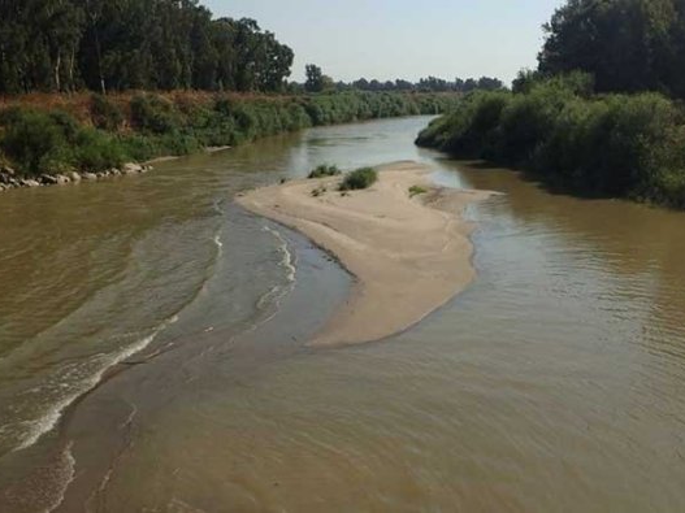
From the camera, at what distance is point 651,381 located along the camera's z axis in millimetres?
13458

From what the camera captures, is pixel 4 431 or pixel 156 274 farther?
pixel 156 274

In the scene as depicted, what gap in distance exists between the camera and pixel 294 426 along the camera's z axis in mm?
11767

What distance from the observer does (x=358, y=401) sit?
1267 cm

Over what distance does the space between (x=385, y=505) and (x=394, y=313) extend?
8144 mm

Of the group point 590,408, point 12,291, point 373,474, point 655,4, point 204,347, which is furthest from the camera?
point 655,4

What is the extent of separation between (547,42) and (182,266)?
2366 inches

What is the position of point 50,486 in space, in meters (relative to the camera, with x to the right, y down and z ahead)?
(-3.75, 2.95, 9.91)

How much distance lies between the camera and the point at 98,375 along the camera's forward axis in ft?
45.4

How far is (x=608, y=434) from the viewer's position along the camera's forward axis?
11.4m

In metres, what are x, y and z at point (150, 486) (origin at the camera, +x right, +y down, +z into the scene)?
(-2.48, 2.97, 9.93)

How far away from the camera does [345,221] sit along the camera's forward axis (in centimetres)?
2907

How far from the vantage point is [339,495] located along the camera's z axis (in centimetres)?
971

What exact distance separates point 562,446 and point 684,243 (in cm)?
1687

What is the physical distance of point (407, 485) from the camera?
32.6ft

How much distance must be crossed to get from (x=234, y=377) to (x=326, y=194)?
23.3 metres

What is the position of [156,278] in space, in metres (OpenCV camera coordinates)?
(-5.07, 0.60, 21.03)

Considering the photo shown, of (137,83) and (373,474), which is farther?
(137,83)

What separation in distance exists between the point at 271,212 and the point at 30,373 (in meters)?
19.2

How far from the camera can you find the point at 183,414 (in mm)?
12271

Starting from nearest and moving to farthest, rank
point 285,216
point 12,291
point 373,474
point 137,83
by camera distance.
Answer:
point 373,474 → point 12,291 → point 285,216 → point 137,83

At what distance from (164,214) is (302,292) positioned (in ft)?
47.3
